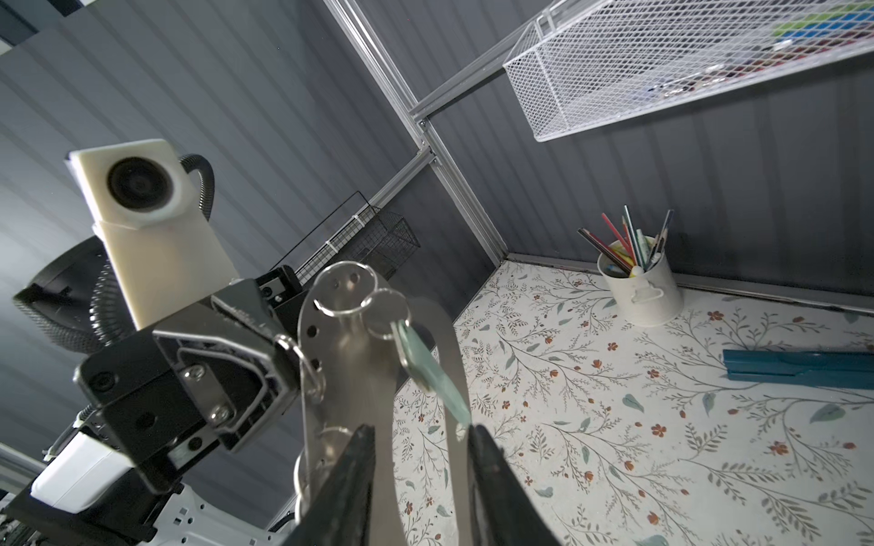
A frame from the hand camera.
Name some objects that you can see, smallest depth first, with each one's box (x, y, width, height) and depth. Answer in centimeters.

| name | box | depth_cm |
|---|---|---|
| white mesh basket | [504, 0, 370, 142] | 34.0 |
| white cup | [597, 253, 86, 74] | 47.7 |
| black wire basket | [280, 192, 141, 95] | 75.5 |

